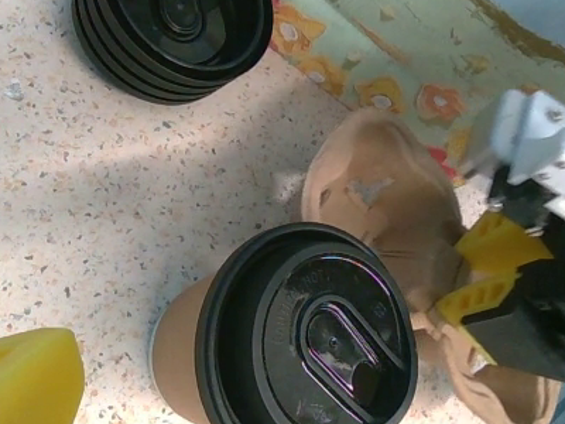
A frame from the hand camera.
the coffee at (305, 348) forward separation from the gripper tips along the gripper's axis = 7 centimetres
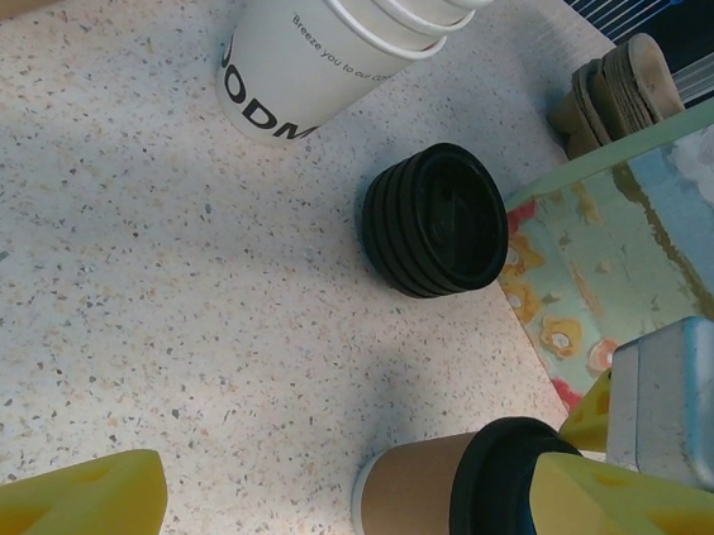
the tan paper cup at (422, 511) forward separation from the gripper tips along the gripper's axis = 8 centimetres
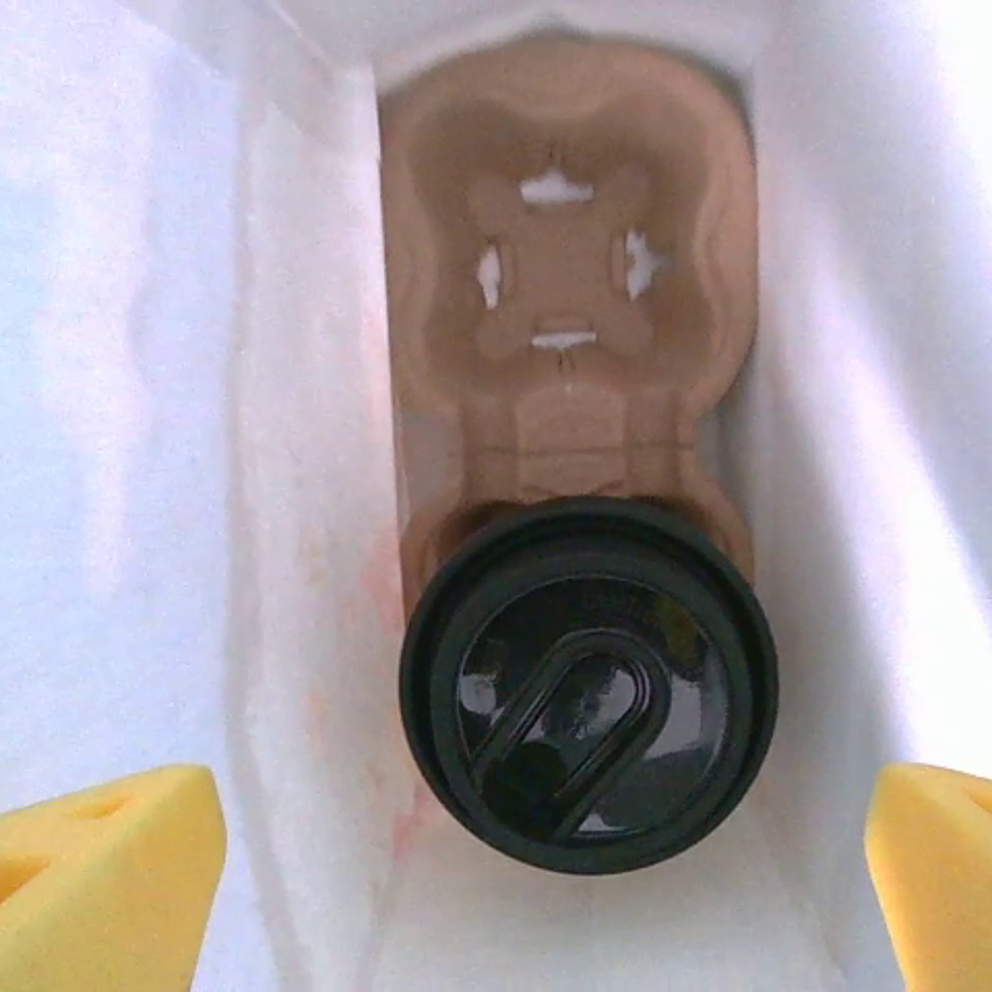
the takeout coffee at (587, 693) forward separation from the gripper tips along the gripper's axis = 8 centimetres
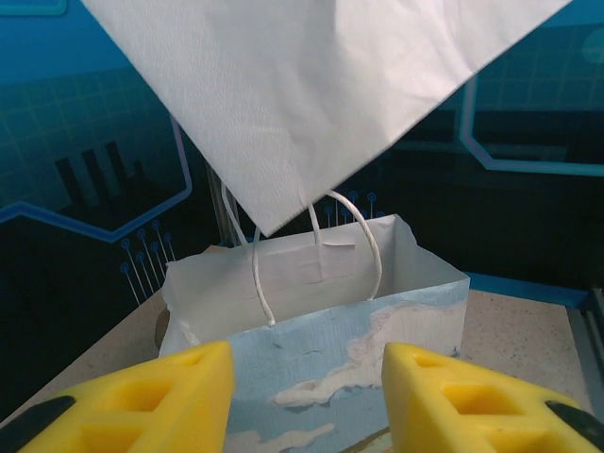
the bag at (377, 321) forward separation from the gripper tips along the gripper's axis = 12 centimetres
